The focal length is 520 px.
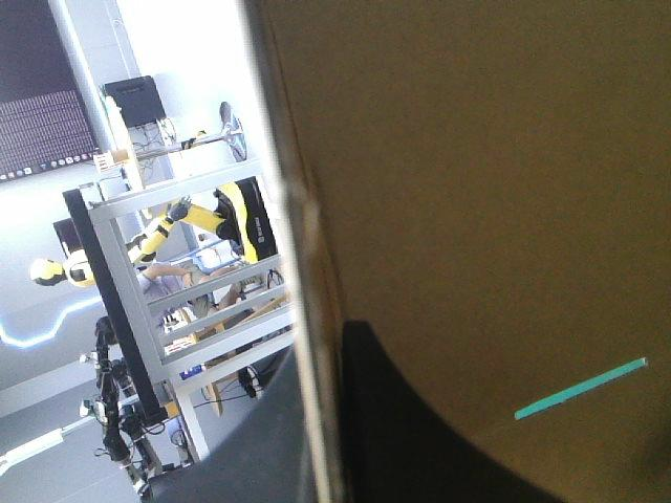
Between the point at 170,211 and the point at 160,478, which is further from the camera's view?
the point at 170,211

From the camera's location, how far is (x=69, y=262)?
342.9 cm

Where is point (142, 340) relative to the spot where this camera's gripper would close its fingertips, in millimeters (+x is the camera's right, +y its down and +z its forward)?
(-615, 340, 1570)

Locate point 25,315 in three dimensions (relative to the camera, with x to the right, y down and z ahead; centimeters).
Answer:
(-291.9, 86.4, 500.6)

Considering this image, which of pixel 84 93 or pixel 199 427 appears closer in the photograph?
pixel 199 427

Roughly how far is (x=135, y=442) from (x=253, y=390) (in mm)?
555

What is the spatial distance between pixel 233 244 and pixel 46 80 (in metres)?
3.578

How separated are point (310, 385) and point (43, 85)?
647.7 centimetres

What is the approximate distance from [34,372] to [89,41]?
131.41 inches

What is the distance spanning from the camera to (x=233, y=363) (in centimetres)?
186.9

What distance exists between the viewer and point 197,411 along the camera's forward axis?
2.021 m

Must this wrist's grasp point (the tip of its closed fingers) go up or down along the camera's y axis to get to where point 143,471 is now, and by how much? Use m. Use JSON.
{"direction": "down", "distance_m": 0.866}

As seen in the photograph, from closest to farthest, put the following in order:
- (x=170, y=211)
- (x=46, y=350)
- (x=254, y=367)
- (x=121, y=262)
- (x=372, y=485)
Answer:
(x=372, y=485)
(x=121, y=262)
(x=254, y=367)
(x=170, y=211)
(x=46, y=350)

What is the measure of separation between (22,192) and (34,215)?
10.36 inches

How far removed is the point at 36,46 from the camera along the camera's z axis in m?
5.509

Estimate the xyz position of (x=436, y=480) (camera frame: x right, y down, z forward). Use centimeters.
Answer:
(1.2, 3.0, 6.1)

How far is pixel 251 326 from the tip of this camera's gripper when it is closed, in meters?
1.721

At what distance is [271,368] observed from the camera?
90.49 inches

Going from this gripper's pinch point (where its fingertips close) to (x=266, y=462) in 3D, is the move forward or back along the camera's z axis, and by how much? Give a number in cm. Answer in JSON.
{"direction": "back", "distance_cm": 5.3}

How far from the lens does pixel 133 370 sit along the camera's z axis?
1671 mm

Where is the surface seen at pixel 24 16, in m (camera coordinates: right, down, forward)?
(-3.173, -2.173, 5.419)

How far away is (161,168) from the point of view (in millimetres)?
4228

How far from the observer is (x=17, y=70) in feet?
17.965

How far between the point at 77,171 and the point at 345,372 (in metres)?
6.325

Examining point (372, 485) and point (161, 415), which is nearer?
point (372, 485)

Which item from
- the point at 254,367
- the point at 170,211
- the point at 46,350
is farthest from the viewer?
the point at 46,350

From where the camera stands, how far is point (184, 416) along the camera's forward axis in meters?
1.911
